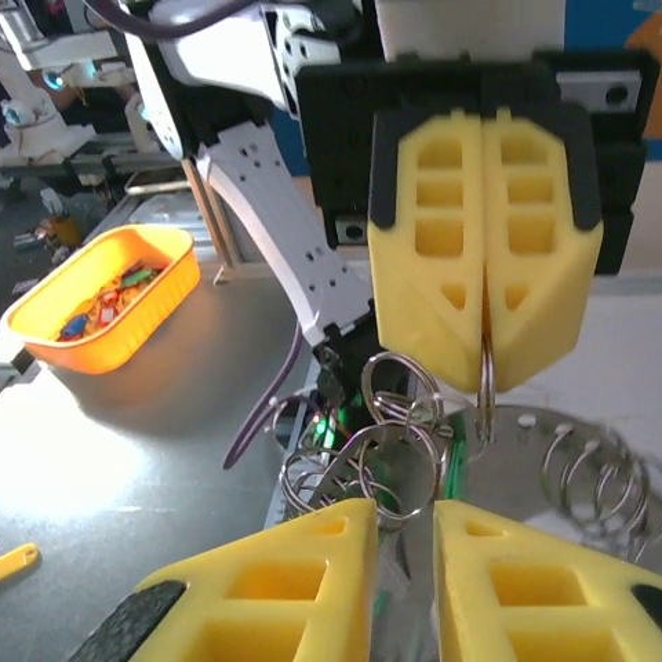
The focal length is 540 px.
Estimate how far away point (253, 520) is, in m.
0.50
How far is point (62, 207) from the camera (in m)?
2.52
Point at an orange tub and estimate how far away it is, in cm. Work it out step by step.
Pixel: (37, 316)
Opposite edges: (39, 357), (188, 235)
Apparent span = √((188 − 39)² + (357 − 235)²) = 193 px
Real span ≈ 24.4 cm
Distance = focal length × real span / apparent span = 540 × 24.4 / 193 = 68.3 cm
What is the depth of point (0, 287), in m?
2.30
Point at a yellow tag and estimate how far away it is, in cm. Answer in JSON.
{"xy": [4, 566], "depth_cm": 48.2}
